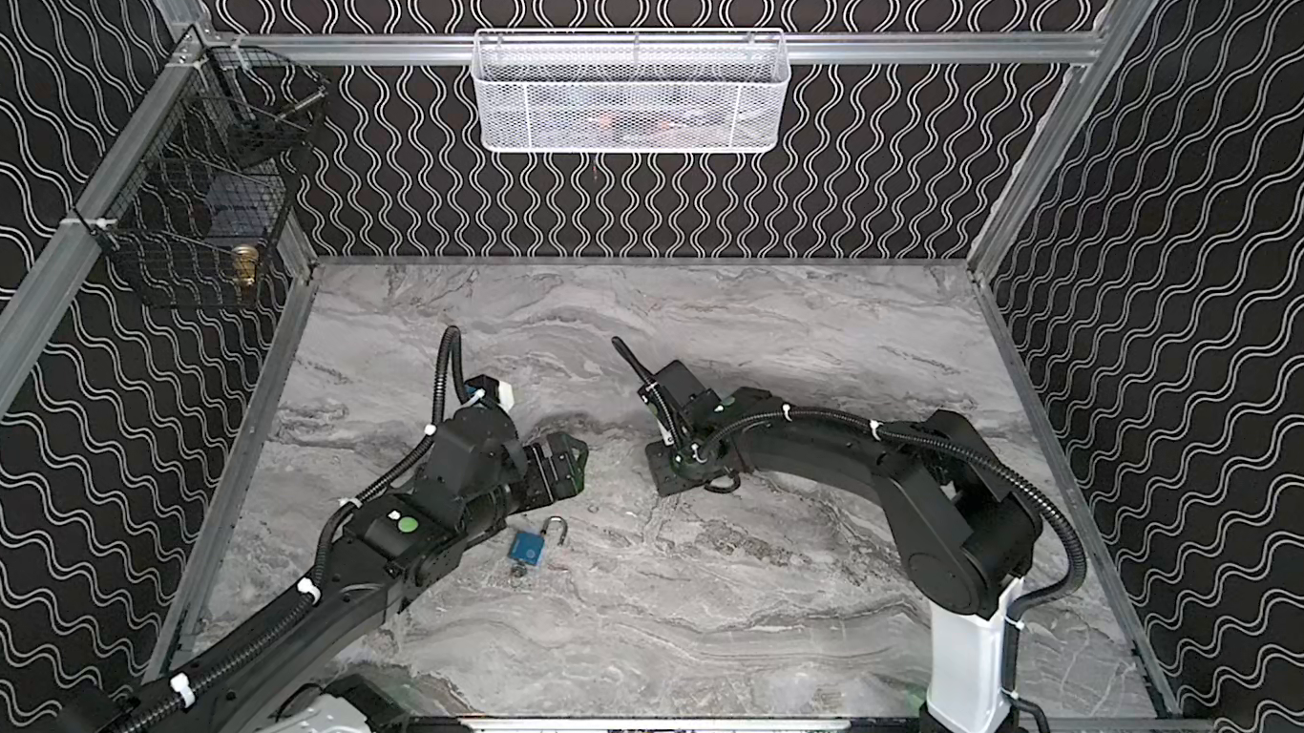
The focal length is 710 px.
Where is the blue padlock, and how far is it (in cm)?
(527, 548), 90.2 cm
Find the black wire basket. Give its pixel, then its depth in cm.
(197, 218), 94.5 cm
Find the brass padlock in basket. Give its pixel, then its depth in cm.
(246, 256), 82.6 cm
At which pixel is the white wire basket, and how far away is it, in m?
(716, 98), 0.958 m
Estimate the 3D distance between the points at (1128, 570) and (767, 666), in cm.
50.2
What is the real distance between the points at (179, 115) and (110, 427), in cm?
37.1
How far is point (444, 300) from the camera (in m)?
1.177
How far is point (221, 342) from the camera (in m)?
1.020
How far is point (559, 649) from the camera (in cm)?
83.6
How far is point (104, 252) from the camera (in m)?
0.722
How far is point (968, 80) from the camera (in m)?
1.004
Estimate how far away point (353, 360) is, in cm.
111.0
